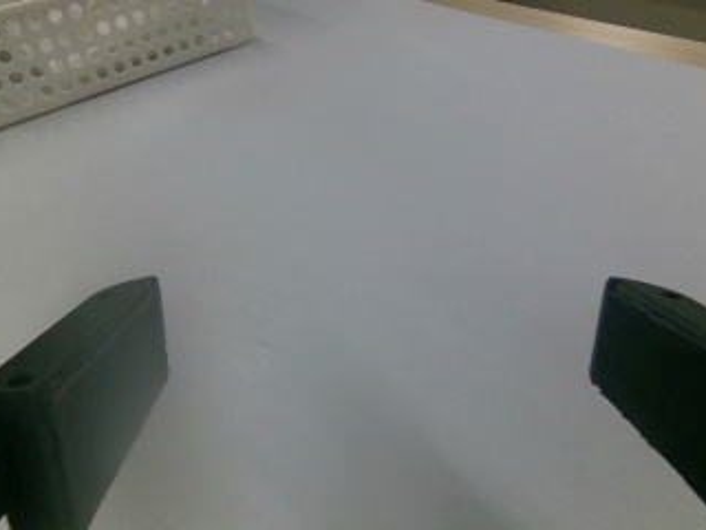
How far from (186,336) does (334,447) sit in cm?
7.9

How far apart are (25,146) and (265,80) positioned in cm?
17.6

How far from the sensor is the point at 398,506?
0.470 ft

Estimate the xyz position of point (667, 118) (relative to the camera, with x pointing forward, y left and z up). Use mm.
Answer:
(280, -180, 84)

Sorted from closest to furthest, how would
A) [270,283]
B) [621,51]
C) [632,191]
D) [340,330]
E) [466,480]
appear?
[466,480], [340,330], [270,283], [632,191], [621,51]

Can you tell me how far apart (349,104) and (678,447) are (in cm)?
28.9

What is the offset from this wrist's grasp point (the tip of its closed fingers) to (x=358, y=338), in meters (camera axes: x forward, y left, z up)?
(0.075, 0.002, -0.023)

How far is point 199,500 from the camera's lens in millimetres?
149

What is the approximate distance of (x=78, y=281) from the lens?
0.222m

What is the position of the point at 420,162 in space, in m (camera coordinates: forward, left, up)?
(0.269, -0.037, 0.057)

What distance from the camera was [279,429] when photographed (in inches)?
6.45

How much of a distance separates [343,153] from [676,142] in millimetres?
180

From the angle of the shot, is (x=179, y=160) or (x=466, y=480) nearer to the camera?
(x=466, y=480)

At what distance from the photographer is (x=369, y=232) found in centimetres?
23.1

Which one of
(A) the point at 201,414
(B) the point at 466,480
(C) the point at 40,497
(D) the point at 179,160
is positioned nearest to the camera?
(C) the point at 40,497

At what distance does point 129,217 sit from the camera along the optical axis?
0.254 m

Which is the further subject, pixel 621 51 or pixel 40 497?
pixel 621 51

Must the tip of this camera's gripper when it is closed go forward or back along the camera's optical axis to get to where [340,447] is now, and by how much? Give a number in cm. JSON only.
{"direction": "forward", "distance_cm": 4.5}

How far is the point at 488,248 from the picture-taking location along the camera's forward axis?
0.712ft

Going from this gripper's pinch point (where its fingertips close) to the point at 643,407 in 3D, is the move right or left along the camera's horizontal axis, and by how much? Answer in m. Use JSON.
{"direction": "right", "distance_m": 0.044}

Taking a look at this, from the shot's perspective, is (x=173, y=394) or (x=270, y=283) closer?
(x=173, y=394)

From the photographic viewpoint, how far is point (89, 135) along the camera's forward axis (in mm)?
323

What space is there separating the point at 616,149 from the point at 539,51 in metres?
0.138

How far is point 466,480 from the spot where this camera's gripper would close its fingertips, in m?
0.075

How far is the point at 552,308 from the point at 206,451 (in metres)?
0.139

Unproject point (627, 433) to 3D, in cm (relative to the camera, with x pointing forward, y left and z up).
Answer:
(15.3, -8.6, -5.3)

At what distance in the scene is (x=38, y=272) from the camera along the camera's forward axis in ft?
0.747
